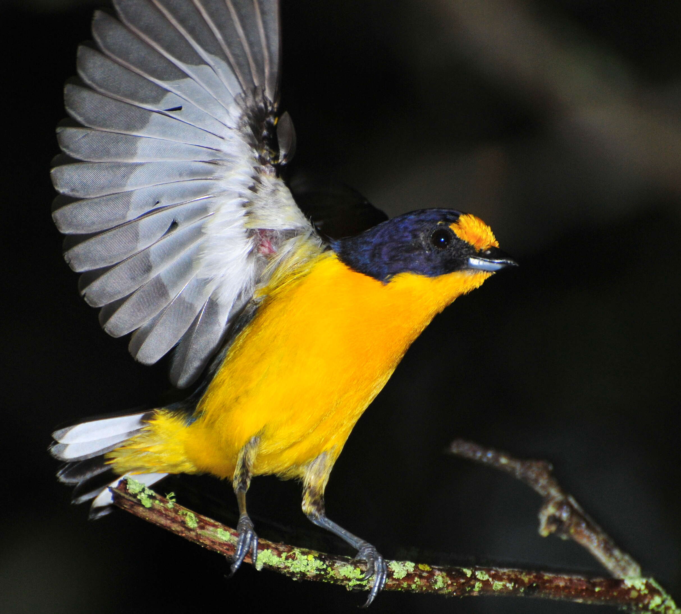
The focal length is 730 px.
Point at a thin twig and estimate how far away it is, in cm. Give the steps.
Location: (397, 568)
Edge pixels: (116, 503), (680, 613)
Apparent size = √((680 - 116)² + (613 - 503)²) = 575 px
True size ≈ 11.2 cm
Distance from the camera = focal length × true size / apparent size = 730 × 11.2 / 575 = 14.2 cm
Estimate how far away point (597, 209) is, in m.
0.194
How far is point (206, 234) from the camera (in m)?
0.149
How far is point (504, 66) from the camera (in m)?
0.184
